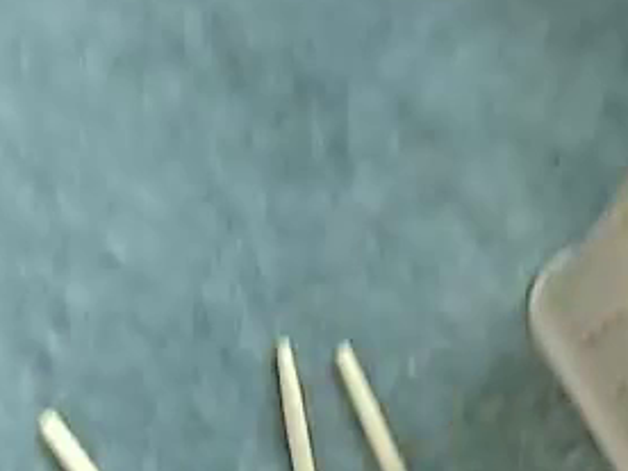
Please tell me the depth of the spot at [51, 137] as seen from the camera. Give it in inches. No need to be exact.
about 12 in

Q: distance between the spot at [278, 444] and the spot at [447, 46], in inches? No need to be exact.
about 5 in

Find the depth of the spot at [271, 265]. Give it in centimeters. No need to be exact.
about 30 cm

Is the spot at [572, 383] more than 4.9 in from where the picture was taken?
yes

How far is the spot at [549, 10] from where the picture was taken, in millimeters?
about 327 mm

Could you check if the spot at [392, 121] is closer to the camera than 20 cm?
no

